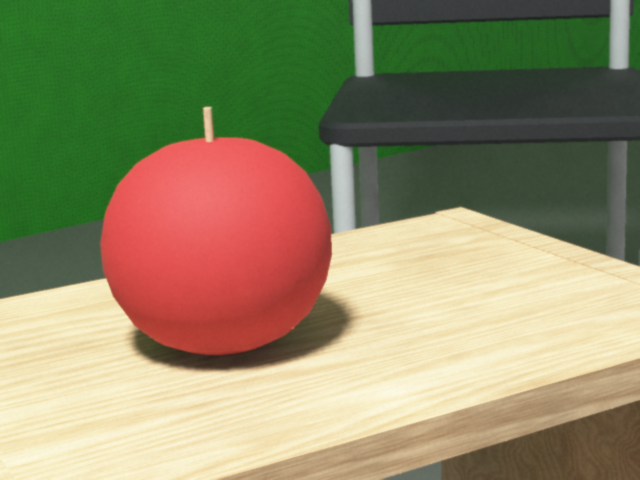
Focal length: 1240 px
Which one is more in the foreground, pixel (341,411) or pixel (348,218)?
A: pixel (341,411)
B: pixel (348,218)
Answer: A
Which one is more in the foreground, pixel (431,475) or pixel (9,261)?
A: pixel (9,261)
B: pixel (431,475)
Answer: B
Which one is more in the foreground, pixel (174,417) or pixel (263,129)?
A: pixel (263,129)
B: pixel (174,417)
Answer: B
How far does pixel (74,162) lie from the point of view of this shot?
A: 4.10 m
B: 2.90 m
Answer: B
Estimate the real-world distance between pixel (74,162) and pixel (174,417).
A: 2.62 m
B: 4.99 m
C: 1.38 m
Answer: A
